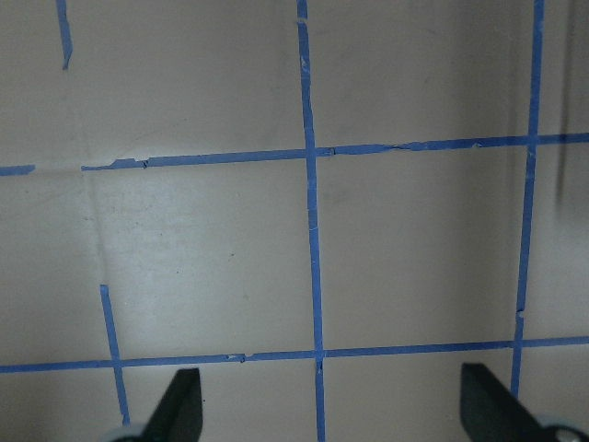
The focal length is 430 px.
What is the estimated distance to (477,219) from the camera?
477 millimetres

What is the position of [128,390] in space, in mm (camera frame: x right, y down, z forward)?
(-213, 214, 526)

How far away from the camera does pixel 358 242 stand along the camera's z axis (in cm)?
48.3

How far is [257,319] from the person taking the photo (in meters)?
0.504

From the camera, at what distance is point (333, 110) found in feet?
1.478

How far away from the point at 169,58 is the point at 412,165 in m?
0.280

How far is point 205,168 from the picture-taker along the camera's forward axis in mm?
464

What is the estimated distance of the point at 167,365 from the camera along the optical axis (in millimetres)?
518

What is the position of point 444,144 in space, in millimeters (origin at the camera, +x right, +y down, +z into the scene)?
(156, -80, 458)

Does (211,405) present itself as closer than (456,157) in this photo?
No

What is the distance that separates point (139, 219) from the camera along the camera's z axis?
47.7 cm

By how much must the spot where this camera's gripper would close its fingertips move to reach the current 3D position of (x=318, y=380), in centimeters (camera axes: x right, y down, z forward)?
(1.2, 14.0, 36.2)

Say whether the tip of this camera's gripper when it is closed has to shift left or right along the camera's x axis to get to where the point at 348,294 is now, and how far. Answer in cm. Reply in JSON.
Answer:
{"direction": "right", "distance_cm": 4.6}

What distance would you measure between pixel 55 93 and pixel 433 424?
0.587 metres

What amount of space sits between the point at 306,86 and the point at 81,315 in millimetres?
372

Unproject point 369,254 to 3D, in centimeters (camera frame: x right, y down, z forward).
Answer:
(7.9, 4.2, 48.6)

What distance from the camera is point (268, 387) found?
52.4cm

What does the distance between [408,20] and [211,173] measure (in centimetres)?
25.8

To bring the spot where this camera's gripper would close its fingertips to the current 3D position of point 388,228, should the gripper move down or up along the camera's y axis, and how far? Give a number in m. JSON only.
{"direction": "up", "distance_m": 0.048}

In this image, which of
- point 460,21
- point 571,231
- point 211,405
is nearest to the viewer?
point 460,21

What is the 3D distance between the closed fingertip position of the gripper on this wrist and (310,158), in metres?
0.327

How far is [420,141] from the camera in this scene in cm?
45.7

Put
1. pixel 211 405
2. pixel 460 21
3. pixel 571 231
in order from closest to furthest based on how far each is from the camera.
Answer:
pixel 460 21 < pixel 571 231 < pixel 211 405

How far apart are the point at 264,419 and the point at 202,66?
425 mm

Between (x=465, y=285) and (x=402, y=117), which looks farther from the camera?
(x=465, y=285)

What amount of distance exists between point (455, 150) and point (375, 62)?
0.127 metres

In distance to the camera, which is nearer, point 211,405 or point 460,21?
point 460,21
